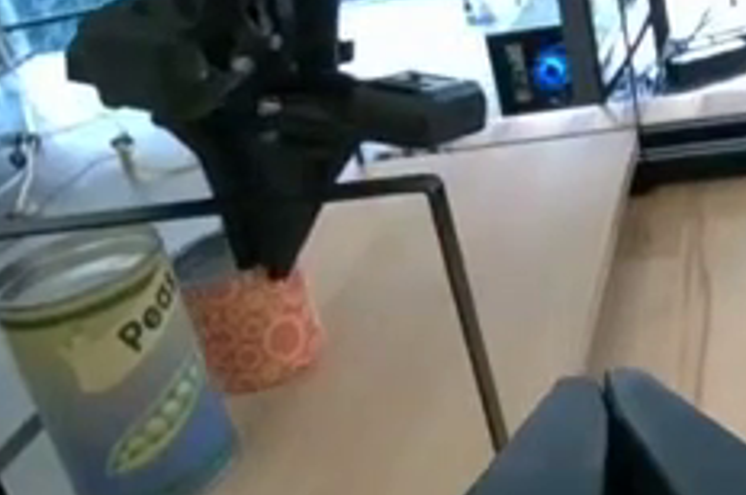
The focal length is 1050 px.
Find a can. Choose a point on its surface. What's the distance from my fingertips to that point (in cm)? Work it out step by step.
Where the fingertips would meet: pixel (596, 417), depth ≈ 11.0 cm
Can: pixel (85, 300), depth ≈ 37.2 cm
Ahead = object depth − fingertip depth = 37.2 − 11.0 = 26.2 cm
Right of the fingertips ≈ -15.8 cm
Down from the fingertips ≈ 0.4 cm
Total distance = √(ahead² + right² + down²) = √(26.2² + (-15.8)² + 0.4²) = 30.6 cm
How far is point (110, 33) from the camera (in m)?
0.39
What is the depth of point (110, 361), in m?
0.38
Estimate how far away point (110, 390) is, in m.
0.38
